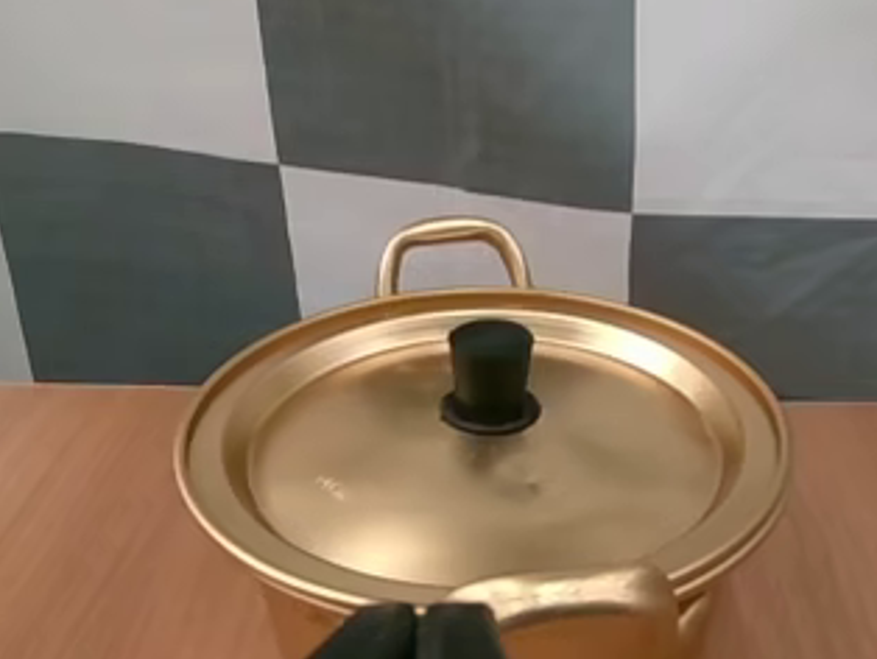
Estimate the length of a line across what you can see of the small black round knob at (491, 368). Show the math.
Actual span ≈ 3.3 cm
Edge pixels: (491, 319), (491, 434)
Span in pixels = 434 − 319 = 115 px
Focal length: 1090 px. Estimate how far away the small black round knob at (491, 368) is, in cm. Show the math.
Distance = focal length × actual span / span in pixels = 1090 × 3.3 / 115 = 31.3 cm
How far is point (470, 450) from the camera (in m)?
0.299
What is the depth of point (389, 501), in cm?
27.9
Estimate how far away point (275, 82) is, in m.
0.462
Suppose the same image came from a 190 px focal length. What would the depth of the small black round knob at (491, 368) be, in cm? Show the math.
Distance = focal length × actual span / span in pixels = 190 × 3.3 / 115 = 5.5 cm
